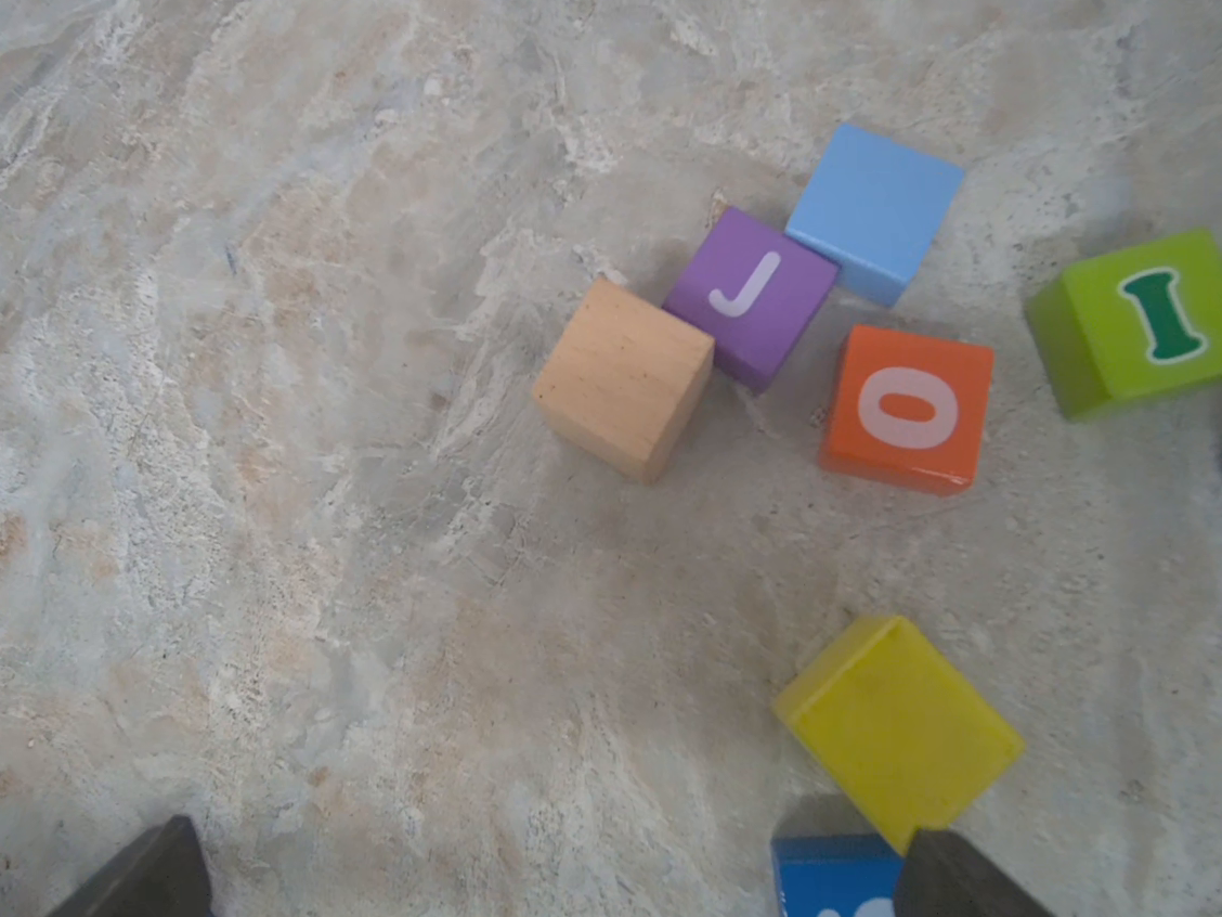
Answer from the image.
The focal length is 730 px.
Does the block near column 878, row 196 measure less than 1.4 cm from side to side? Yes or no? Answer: no
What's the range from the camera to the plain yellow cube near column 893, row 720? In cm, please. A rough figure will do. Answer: 14 cm
